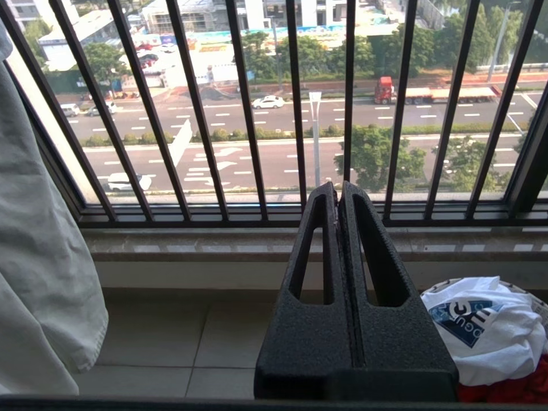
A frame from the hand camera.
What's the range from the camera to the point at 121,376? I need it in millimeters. 1220
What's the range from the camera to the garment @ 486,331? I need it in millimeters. 732
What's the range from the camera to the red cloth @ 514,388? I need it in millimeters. 711
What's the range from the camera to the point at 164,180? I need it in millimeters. 1190
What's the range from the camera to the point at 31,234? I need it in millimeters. 621
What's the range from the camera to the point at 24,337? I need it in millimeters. 574
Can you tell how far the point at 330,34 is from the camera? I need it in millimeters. 824
